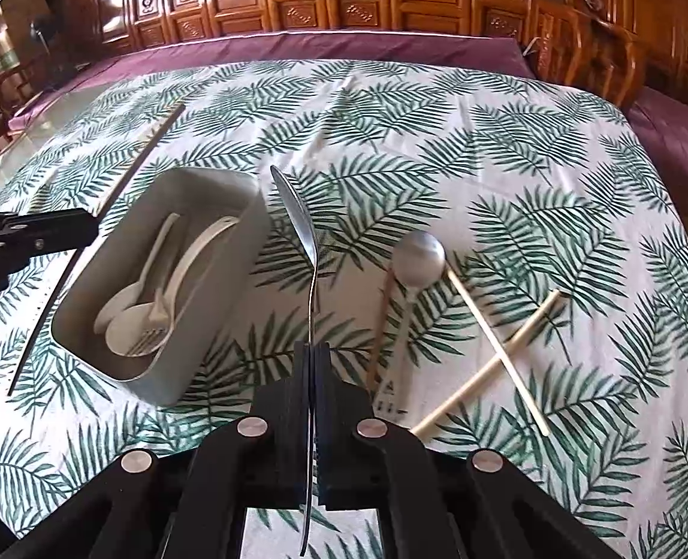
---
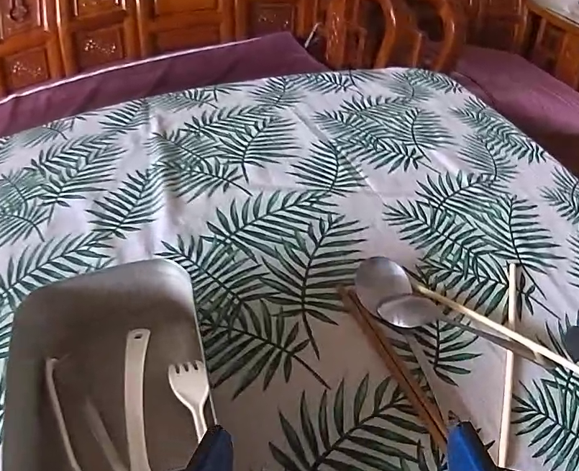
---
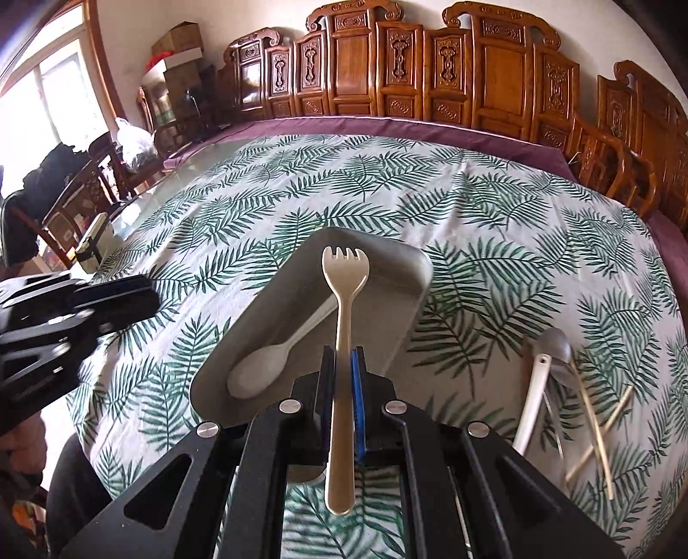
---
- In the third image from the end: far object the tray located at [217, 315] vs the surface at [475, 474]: The tray located at [217, 315].
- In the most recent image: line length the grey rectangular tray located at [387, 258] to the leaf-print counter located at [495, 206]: 0.227 metres.
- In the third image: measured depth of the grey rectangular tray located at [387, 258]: 0.247 metres.
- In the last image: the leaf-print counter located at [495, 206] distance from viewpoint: 0.336 metres.
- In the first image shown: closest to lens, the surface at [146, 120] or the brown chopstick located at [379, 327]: The brown chopstick located at [379, 327].
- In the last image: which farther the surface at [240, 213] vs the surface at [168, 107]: The surface at [168, 107].
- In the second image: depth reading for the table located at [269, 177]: 0.445 metres.
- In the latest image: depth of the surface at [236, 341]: 0.200 metres.
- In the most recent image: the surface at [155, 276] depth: 0.339 metres.
